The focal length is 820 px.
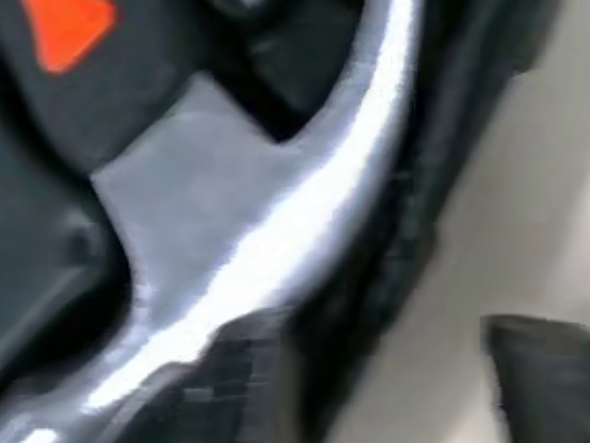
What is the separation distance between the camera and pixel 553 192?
0.387 ft

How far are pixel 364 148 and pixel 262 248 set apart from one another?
19 millimetres

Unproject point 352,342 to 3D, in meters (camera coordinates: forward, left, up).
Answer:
(0.113, -0.008, -0.017)

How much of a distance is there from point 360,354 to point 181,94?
0.04 meters

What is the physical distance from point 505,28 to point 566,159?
2.2 cm

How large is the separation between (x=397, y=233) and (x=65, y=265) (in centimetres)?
4.8

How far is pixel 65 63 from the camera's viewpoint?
0.12 meters

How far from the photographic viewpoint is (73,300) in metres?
0.12

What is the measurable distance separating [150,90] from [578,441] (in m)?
0.07

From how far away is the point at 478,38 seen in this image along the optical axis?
106 millimetres

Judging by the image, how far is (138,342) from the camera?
114mm

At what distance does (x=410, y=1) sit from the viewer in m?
0.11

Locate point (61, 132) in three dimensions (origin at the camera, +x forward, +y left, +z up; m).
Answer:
(0.122, 0.033, 0.013)

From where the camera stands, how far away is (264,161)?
111mm

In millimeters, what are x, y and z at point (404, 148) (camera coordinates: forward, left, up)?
(110, -15, 10)

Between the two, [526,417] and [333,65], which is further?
[333,65]

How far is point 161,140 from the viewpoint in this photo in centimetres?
11.6

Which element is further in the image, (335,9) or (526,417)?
(335,9)

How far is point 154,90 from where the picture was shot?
0.385 ft
